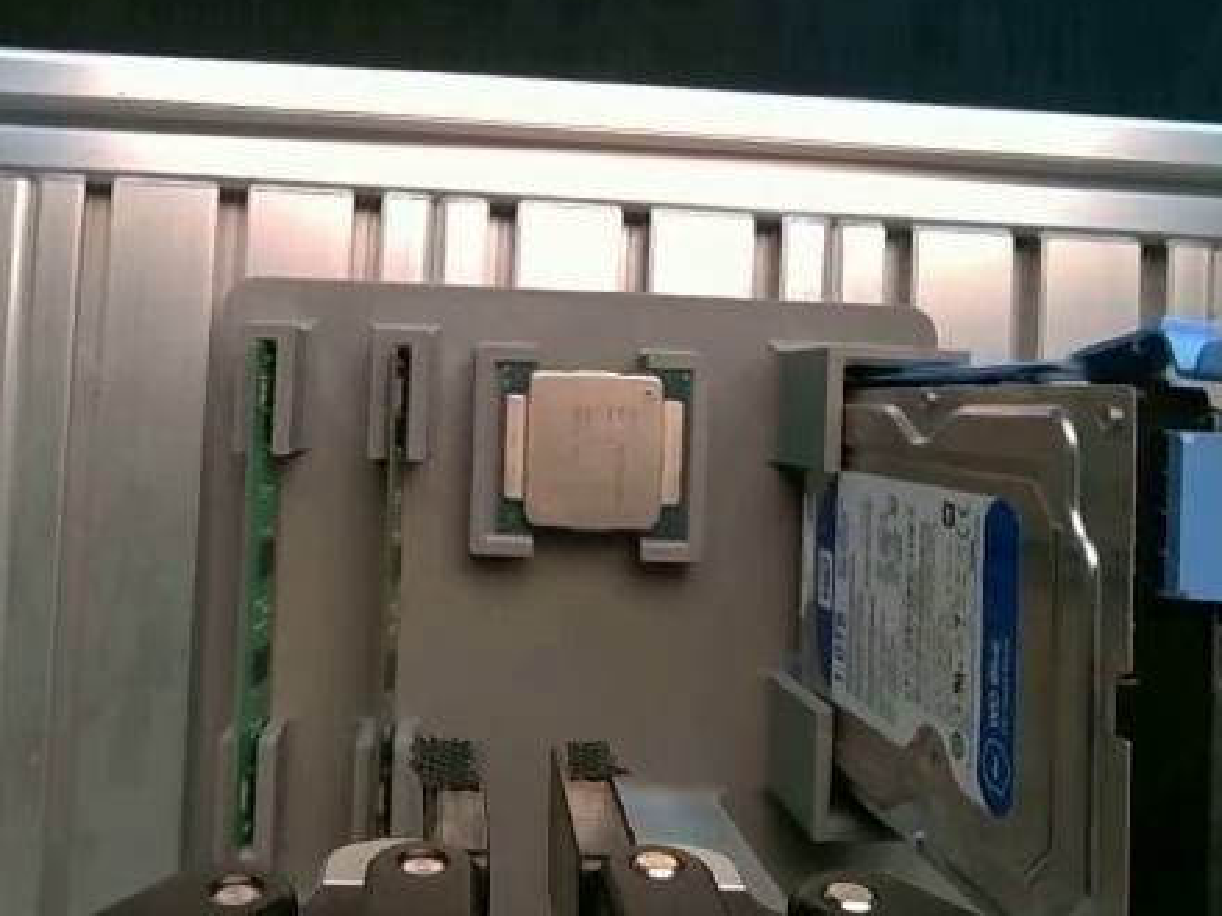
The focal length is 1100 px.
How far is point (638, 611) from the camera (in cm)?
31.3
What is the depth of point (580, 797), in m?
0.131
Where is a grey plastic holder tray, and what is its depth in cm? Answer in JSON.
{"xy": [569, 641], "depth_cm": 31.2}
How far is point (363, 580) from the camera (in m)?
0.312
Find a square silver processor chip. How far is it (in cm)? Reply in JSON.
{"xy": [594, 455], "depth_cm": 30.1}
